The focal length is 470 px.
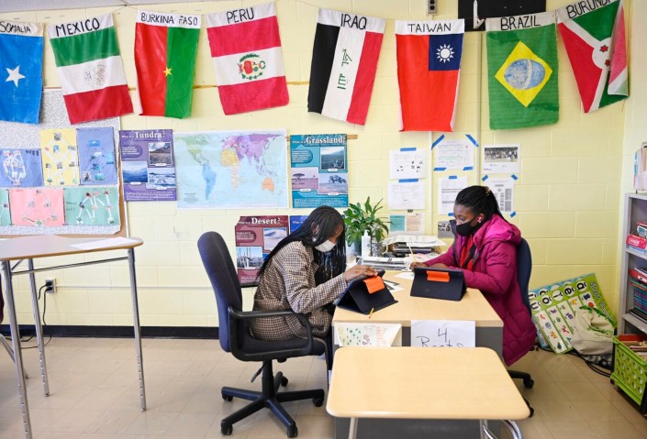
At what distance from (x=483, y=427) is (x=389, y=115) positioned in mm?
2413

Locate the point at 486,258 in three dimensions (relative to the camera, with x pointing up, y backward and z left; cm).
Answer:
(-20, -241, -84)

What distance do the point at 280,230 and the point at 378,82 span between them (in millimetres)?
1318

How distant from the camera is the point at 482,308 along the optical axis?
2047 millimetres

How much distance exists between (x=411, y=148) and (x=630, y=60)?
1536mm

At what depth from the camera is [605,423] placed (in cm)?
247

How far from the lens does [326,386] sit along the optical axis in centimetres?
294

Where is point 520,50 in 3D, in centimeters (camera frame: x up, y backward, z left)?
(116, -325, -136)

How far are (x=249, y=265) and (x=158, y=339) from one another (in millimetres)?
974

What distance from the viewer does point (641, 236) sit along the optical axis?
2666mm

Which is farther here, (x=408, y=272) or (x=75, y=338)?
(x=75, y=338)

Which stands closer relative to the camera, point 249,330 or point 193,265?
point 249,330

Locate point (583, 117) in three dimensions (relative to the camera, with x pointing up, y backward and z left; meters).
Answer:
(0.71, -3.30, -1.82)

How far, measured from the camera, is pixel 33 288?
278 centimetres

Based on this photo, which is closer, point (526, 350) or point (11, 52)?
point (526, 350)

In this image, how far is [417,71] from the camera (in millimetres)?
3347

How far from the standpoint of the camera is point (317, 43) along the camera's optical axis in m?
3.39

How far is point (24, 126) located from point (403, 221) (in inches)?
119

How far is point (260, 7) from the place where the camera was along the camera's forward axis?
3409 millimetres

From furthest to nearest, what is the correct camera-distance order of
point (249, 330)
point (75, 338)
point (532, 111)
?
1. point (75, 338)
2. point (532, 111)
3. point (249, 330)

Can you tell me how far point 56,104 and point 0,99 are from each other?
1.36 ft

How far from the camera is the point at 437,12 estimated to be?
331 cm

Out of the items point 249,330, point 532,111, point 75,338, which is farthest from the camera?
point 75,338
